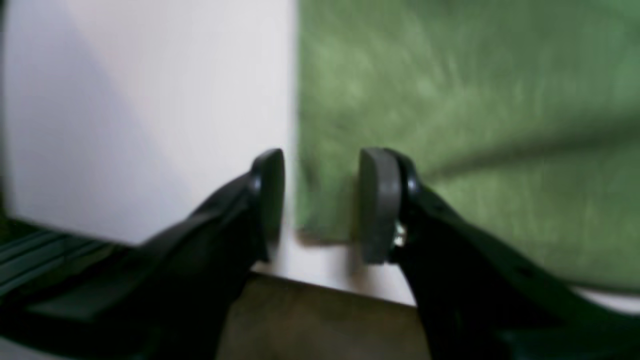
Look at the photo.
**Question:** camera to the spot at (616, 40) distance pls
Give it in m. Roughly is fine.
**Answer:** 0.11 metres

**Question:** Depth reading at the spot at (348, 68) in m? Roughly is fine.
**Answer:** 0.13 metres

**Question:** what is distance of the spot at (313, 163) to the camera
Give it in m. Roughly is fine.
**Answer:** 0.14 metres

